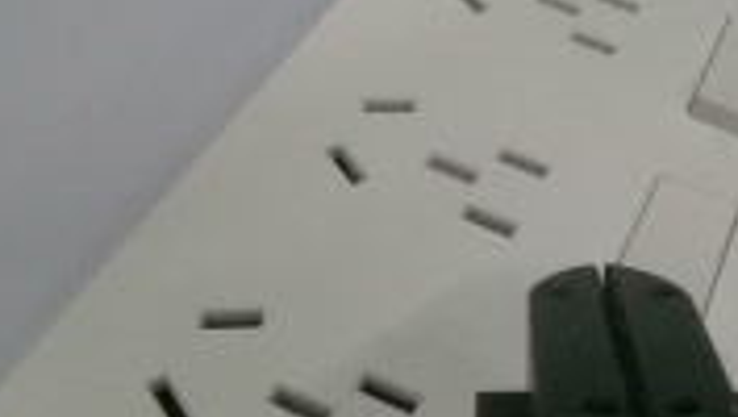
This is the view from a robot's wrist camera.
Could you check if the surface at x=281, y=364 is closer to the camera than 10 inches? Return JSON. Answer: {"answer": true}
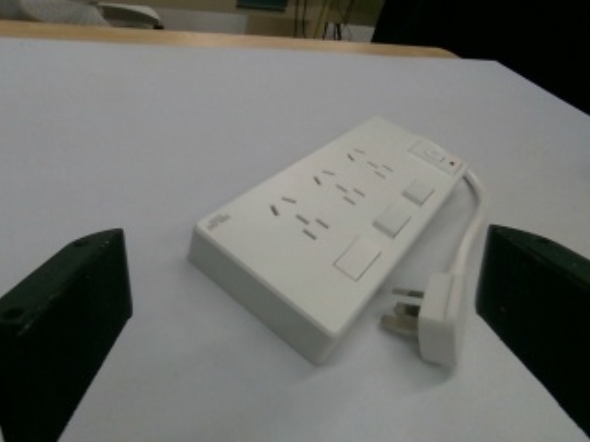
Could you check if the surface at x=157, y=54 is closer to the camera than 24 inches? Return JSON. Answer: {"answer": true}
